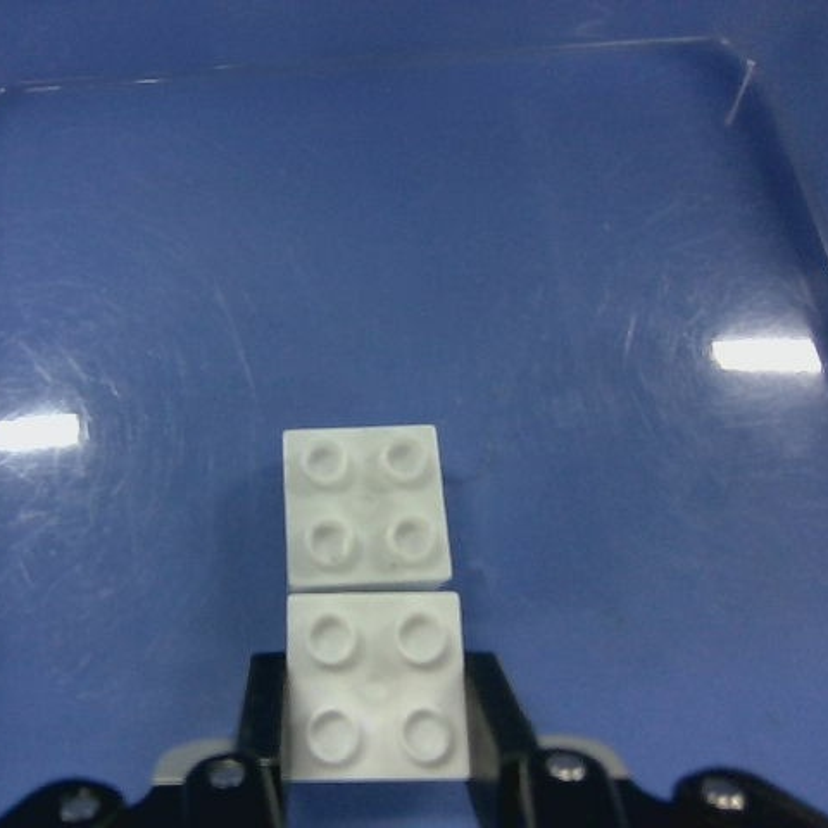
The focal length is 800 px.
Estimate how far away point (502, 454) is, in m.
0.19
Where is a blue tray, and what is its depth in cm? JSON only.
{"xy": [128, 240], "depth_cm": 20.4}
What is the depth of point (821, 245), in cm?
20.9
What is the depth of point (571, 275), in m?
0.20
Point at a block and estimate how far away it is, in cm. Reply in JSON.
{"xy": [373, 656], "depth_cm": 14.6}
